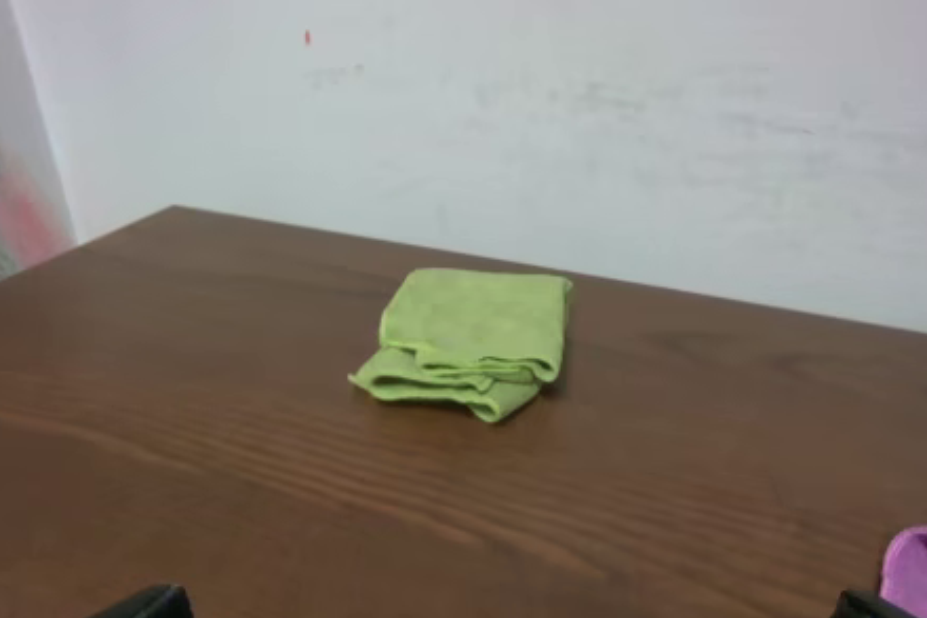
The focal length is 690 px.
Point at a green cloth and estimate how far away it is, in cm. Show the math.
Location: (472, 323)
Endpoints: (381, 332), (561, 352)
Size in the image = sqrt((561 - 381)^2 + (352 - 332)^2) = 181 px
Real size: about 11.6 cm
Distance = focal length * real size / size in the image = 690 * 11.6 / 181 = 44.2 cm
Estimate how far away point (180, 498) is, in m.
0.352
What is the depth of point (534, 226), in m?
0.649
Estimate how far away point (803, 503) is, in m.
0.377
